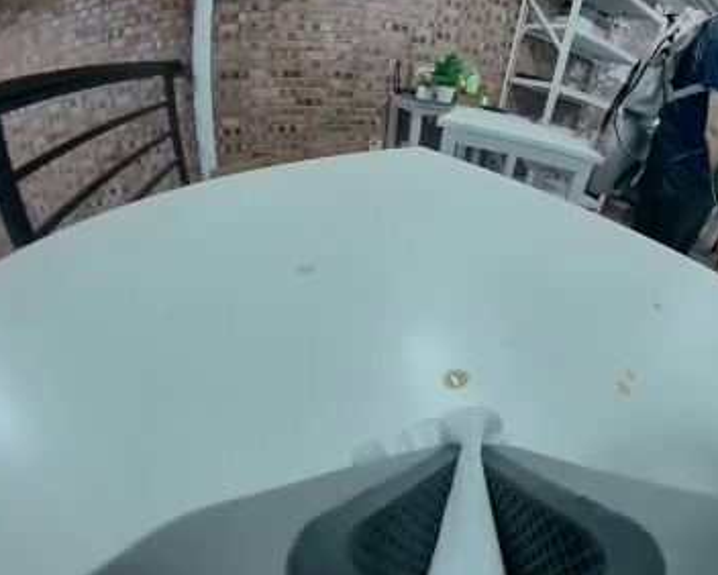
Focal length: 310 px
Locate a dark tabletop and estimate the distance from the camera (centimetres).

I don't see a dark tabletop.

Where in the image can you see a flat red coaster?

I can't find the flat red coaster in this picture.

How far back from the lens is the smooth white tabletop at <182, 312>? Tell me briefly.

The distance between the lens and the smooth white tabletop at <182, 312> is 18.2 cm.

